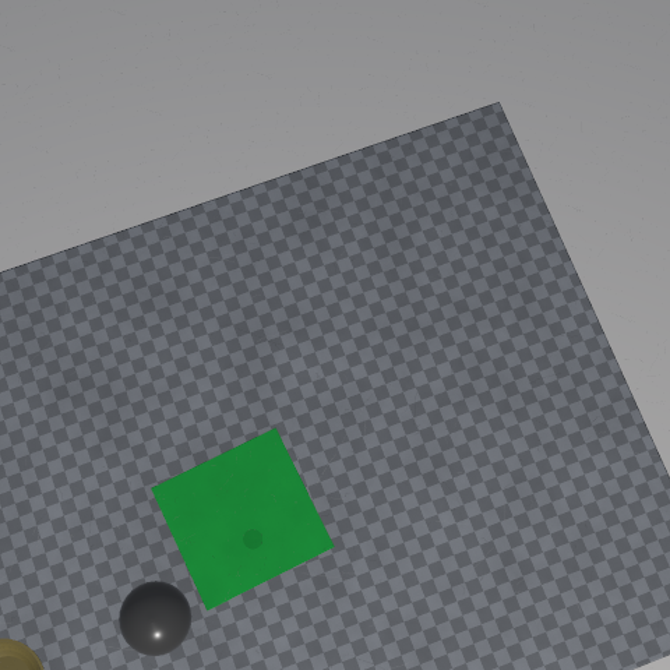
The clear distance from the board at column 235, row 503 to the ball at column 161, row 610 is 0.017 meters.
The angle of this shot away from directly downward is 14°.
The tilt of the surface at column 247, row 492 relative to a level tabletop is 0°.
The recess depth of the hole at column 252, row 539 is 0.007 meters.
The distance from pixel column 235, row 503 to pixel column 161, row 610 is 0.129 meters.
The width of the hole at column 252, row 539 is 0.019 meters.
